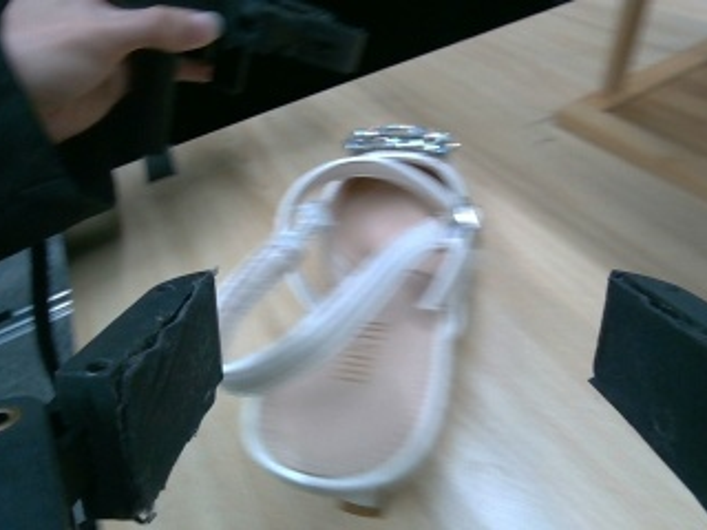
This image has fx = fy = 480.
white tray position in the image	not found
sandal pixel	(x=363, y=365)
